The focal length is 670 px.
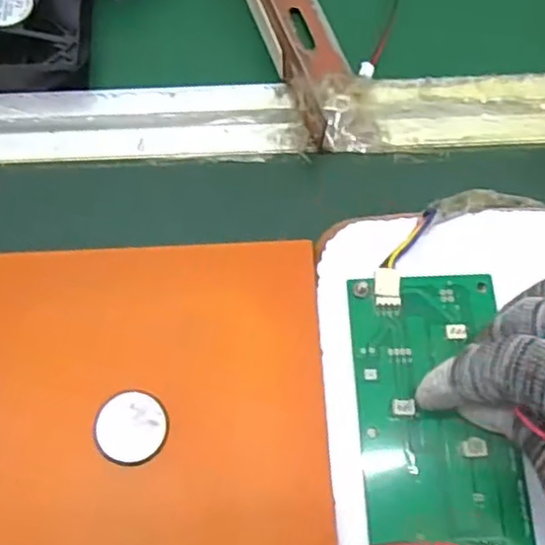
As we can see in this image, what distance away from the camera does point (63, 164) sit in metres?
0.330

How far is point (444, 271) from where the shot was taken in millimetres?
304

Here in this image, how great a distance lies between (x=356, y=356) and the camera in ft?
0.960

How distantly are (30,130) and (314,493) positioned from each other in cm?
23.0

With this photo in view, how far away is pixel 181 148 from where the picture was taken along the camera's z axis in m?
0.349

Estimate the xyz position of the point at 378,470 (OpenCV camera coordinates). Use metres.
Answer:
(0.044, 0.081, 0.277)

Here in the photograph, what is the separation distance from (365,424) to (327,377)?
0.081 ft

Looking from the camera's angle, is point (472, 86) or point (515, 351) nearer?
point (515, 351)

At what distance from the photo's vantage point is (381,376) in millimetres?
290

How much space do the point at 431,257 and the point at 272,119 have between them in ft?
0.374

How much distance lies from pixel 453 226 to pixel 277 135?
10.3 centimetres

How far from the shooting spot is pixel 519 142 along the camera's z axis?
353 millimetres

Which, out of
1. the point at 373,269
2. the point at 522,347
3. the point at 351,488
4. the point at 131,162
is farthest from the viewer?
the point at 131,162

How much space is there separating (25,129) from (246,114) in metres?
0.116

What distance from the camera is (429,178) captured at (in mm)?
351

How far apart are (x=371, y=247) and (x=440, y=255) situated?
0.031 meters

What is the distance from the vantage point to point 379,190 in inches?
14.14

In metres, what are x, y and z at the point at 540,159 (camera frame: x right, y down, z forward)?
(0.140, -0.060, 0.353)

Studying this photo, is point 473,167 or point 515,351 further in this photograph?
point 473,167

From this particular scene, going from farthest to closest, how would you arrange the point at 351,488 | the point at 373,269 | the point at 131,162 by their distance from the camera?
1. the point at 131,162
2. the point at 373,269
3. the point at 351,488

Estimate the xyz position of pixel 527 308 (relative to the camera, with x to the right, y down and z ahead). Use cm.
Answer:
(9.1, 1.3, 24.2)

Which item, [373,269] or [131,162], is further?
[131,162]

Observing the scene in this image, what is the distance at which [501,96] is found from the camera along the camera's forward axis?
362 mm
